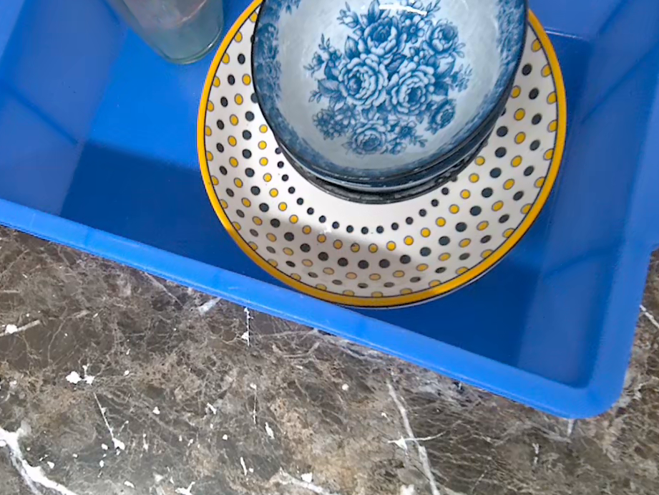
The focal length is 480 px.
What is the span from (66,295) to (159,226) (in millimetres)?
87

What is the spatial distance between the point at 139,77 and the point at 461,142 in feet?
0.878

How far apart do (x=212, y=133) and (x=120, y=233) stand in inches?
4.20

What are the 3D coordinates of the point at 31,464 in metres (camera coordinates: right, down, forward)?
(-0.212, 0.144, 0.309)

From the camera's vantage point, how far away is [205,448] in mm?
307

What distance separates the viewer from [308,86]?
0.260 metres

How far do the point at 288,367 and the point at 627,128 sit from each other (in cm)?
22.2

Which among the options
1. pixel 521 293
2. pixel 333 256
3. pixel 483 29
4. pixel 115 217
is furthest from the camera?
pixel 115 217

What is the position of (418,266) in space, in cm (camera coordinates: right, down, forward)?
(4.8, 1.1, 28.0)

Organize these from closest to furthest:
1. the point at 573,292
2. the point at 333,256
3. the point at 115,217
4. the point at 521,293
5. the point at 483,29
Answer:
the point at 483,29 → the point at 573,292 → the point at 333,256 → the point at 521,293 → the point at 115,217

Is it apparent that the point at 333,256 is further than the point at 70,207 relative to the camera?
No

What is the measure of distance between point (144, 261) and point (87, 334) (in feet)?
0.445

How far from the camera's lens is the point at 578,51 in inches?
13.77

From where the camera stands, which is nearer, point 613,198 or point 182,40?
point 613,198

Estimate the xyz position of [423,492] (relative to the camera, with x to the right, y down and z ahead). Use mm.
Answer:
(55, 140, 296)

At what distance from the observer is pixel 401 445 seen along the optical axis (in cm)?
30.1

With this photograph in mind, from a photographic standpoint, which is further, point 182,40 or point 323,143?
point 182,40

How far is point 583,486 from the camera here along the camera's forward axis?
11.56 inches

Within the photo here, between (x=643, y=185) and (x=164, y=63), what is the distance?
31.4 cm

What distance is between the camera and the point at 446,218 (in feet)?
0.962

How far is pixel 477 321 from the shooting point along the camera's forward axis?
31.3cm

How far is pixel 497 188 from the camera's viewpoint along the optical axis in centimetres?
29.1

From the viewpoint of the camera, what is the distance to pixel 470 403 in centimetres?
30.4
